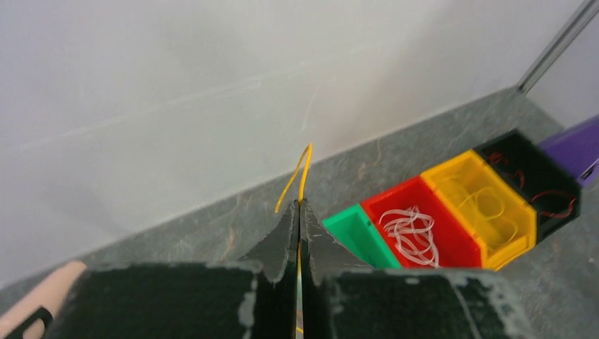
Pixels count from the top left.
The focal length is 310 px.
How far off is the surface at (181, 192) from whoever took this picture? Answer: approximately 480 millimetres
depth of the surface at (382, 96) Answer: approximately 539 millimetres
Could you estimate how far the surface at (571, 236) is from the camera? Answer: approximately 540 millimetres
